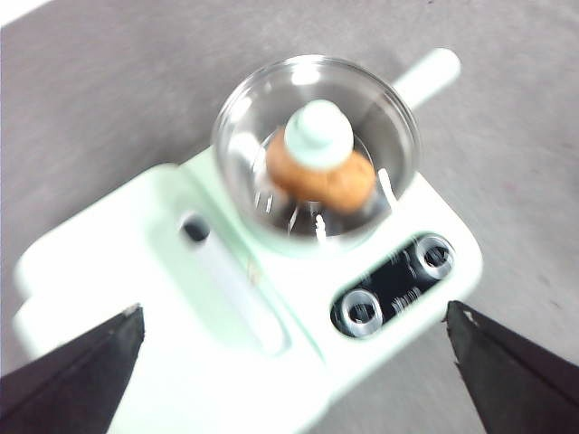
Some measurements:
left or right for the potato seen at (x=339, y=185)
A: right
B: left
A: right
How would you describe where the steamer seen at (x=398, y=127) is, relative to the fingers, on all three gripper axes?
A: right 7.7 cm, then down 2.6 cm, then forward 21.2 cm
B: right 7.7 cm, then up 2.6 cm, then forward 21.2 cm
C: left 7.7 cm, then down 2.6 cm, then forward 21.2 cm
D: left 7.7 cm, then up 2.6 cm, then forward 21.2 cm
B: right 7.7 cm, then up 2.6 cm, then forward 21.2 cm
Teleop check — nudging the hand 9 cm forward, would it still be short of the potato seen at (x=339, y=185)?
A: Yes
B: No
A: Yes
